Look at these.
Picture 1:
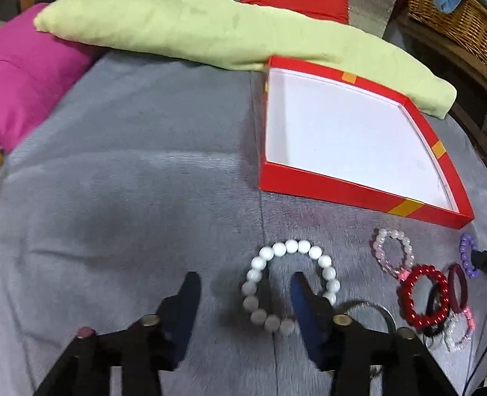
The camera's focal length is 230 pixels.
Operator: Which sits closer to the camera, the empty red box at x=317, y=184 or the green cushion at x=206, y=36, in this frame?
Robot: The empty red box, by the look of it.
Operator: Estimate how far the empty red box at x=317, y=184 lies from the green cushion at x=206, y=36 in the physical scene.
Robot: Straight line: 27.4 cm.
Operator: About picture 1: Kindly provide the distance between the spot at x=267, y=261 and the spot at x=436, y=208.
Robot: Best guess: 17.0 cm.
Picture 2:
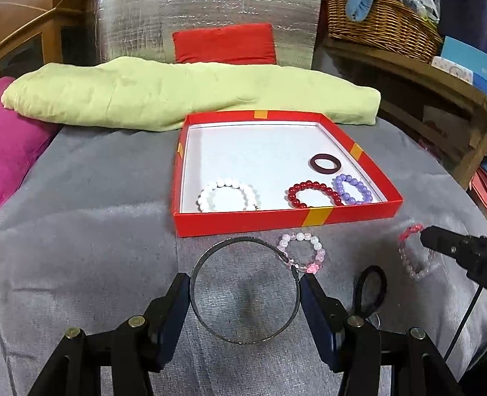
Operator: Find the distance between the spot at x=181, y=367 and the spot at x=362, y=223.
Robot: About 23.1 cm apart.
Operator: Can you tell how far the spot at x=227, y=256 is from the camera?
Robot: Somewhere near 18.9 cm.
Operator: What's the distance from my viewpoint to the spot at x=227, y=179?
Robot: I'd say 25.7 cm.
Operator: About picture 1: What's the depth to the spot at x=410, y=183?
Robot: I'd say 20.2 cm.
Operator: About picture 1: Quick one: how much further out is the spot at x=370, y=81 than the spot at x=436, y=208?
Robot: by 14.8 cm
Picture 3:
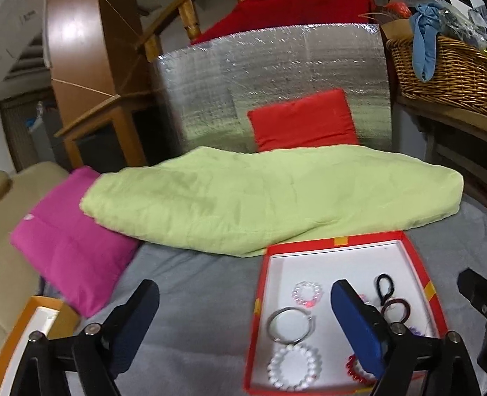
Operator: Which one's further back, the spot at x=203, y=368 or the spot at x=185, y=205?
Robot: the spot at x=185, y=205
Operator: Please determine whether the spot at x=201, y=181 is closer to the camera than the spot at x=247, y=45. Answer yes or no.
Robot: yes
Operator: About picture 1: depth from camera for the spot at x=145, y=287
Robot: Roughly 12.7 cm from the viewpoint.
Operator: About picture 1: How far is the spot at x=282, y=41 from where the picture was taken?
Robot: Around 29.4 cm.
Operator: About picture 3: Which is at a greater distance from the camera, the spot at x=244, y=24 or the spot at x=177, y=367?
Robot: The spot at x=244, y=24 lies farther out.
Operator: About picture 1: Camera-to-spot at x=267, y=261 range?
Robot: About 14.7 cm from the camera.
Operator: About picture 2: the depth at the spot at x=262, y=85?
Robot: The depth is 44.8 cm.
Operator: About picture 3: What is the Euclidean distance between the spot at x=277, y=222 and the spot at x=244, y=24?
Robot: Roughly 81.4 cm in a straight line.
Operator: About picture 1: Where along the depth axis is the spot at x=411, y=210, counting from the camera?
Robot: The depth is 16.8 cm.
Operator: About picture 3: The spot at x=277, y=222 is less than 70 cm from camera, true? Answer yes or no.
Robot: yes
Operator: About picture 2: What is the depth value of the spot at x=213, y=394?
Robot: About 10.7 cm.
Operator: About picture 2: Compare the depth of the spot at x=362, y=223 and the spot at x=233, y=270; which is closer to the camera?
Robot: Should be the spot at x=233, y=270.
